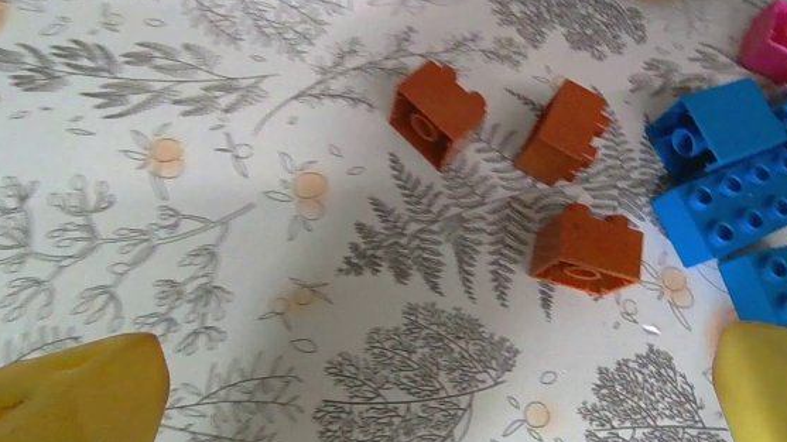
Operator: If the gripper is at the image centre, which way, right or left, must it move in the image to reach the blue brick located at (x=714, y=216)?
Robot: right
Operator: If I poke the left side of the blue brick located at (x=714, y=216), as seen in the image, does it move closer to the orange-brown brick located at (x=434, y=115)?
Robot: no
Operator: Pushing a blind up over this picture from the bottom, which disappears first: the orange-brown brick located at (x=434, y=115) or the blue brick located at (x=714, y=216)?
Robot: the blue brick
